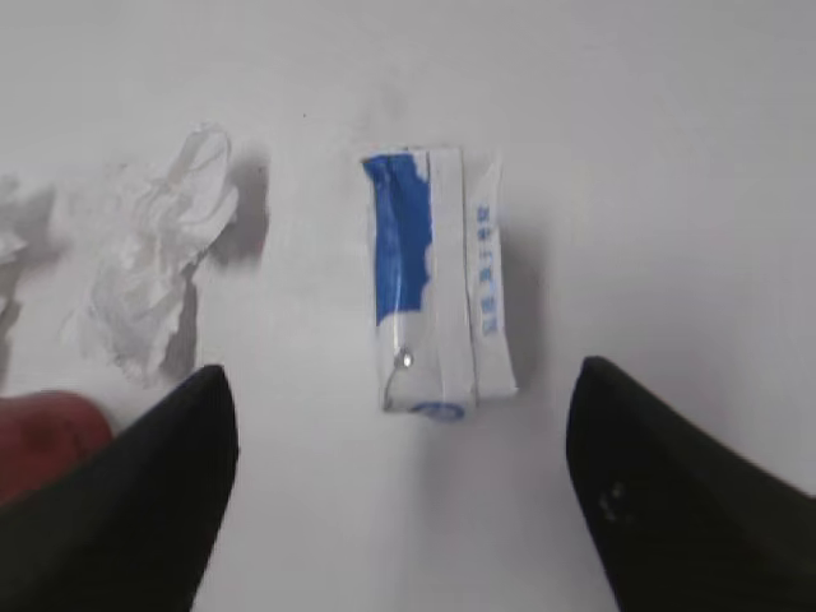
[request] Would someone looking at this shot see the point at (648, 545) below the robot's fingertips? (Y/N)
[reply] Y
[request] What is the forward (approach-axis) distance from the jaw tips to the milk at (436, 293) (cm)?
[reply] 3.7
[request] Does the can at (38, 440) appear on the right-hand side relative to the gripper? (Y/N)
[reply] N
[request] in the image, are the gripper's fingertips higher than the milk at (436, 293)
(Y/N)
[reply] N
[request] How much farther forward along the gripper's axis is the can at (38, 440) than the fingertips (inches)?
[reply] 2.9
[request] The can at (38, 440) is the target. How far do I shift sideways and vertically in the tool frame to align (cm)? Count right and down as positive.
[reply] (-12.1, 6.1)
